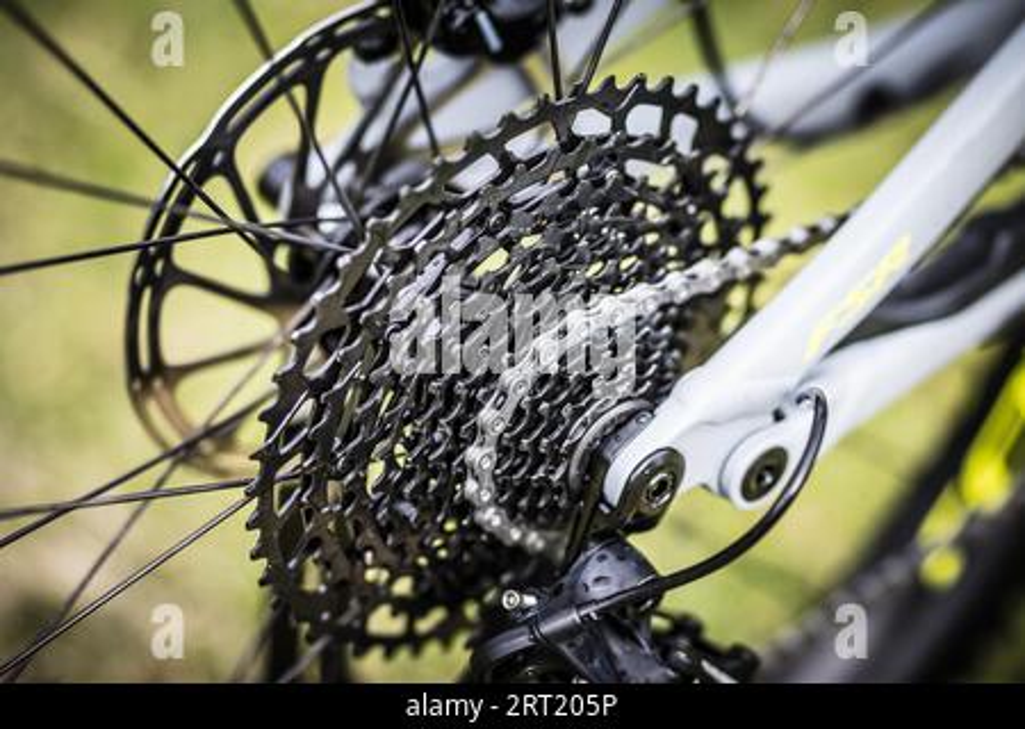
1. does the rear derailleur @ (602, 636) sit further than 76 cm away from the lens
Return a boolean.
False
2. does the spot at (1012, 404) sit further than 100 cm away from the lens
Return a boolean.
False
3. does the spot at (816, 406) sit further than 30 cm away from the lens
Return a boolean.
True
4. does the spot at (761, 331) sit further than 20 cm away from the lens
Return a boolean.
True
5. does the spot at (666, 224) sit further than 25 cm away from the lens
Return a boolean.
True
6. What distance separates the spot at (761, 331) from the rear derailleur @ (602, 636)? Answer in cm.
10.0
